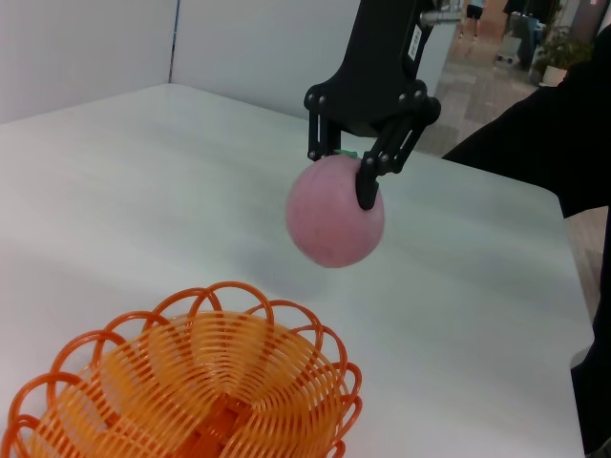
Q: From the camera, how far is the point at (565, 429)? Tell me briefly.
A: Roughly 0.362 m.
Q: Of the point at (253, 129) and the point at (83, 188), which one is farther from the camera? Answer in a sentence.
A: It would be the point at (253, 129).
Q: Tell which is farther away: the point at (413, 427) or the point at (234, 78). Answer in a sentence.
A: The point at (234, 78), it's more distant.
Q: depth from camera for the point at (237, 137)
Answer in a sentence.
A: That's 0.732 m.
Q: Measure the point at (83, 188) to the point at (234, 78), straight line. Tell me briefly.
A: Around 0.424 m.
